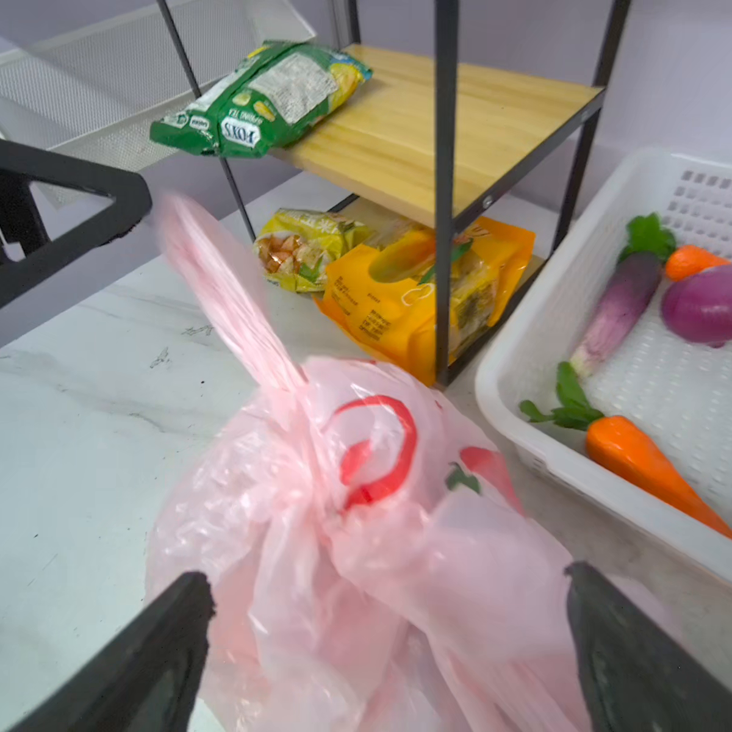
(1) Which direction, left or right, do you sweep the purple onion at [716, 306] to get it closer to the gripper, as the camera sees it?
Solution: Left
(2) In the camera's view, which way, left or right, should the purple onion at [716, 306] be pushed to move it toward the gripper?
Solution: Left
